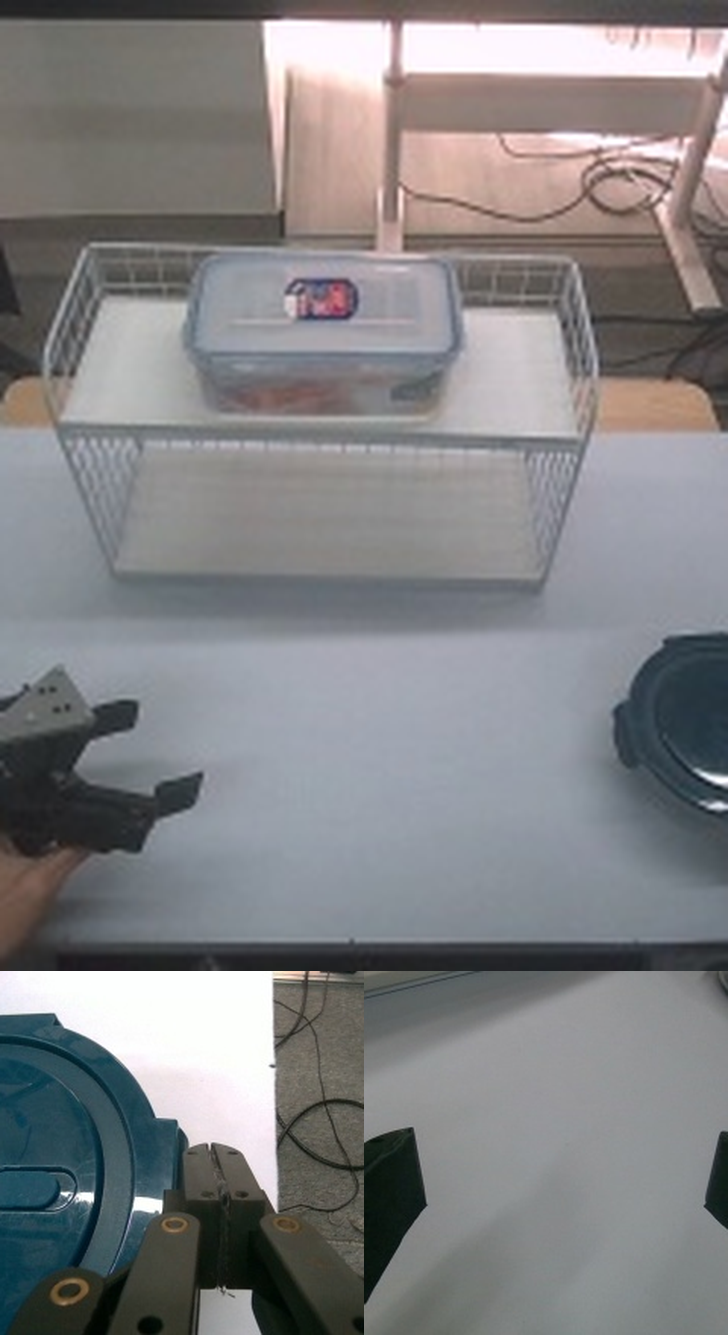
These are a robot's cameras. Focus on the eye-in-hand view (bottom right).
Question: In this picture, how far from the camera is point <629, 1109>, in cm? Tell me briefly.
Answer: Point <629, 1109> has a depth from the camera of 22.0 centimetres.

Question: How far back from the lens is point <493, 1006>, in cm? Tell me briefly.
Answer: Looking through the camera, point <493, 1006> is about 25.1 centimetres away.

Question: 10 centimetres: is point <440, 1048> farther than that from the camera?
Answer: Yes

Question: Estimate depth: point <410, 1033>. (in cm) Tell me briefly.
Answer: From where the picture was taken, point <410, 1033> is about 21.1 centimetres away.

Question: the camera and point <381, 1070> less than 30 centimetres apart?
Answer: Yes

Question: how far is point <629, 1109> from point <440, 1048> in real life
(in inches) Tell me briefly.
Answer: The distance separating point <440, 1048> and point <629, 1109> is roughly 5.1 inches.

